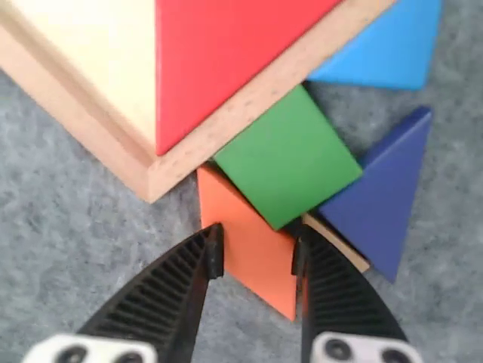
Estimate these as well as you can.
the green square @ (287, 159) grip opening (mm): 35
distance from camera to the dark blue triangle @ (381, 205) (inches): 4.7
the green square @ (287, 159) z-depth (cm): 10.8
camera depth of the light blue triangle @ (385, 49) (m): 0.096
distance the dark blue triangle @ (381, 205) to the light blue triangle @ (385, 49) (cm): 5.1
